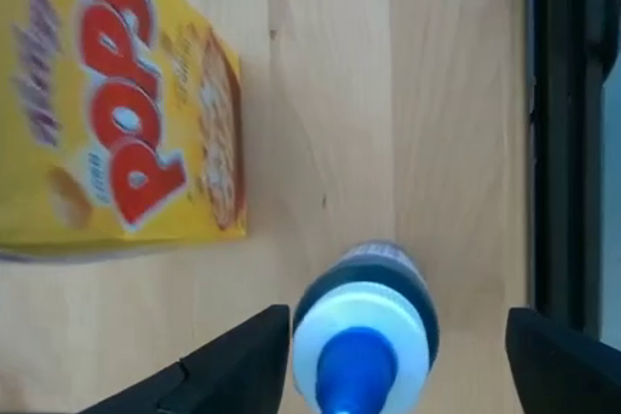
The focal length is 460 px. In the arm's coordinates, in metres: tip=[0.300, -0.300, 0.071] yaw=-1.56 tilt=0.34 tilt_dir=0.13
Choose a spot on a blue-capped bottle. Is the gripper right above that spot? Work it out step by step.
Blue-capped bottle: at (367, 321)
Spot straight below the gripper: (396, 326)
Error right in the image: about -0.007 m
Error up in the image: about 0.005 m
Image right, in the arm's axes = (cos(yaw), sin(yaw)) = (cos(-1.56), sin(-1.56)) = (0.011, -1.000)
Image up, in the arm's axes = (-sin(yaw), cos(yaw)) = (1.000, 0.011)
Move = error right * image right + error up * image up = -0.007 * (0.011, -1.000) + 0.005 * (1.000, 0.011) = (0.005, 0.007) m
Goal = tip + move = (0.300, -0.300) + (0.005, 0.007) = (0.305, -0.293) m
Length of the move = sqrt(0.005^2 + 0.007^2) = 0.009 m
Lined up (within 0.02 m)? 0.009 < 0.02, so yes
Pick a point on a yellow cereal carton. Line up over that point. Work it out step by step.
Yellow cereal carton: at (69, 126)
Spot straight below the gripper: (396, 326)
Error right in the image: about -0.062 m
Error up in the image: about 0.042 m
Image right, in the arm's axes = (cos(yaw), sin(yaw)) = (cos(-1.56), sin(-1.56)) = (0.011, -1.000)
Image up, in the arm's axes = (-sin(yaw), cos(yaw)) = (1.000, 0.011)
Move = error right * image right + error up * image up = -0.062 * (0.011, -1.000) + 0.042 * (1.000, 0.011) = (0.041, 0.062) m
Goal = tip + move = (0.300, -0.300) + (0.041, 0.062) = (0.341, -0.238) m
Length of the move = sqrt(0.041^2 + 0.062^2) = 0.074 m
Already lined up (within 0.02 m)? 0.074 >= 0.02, so no
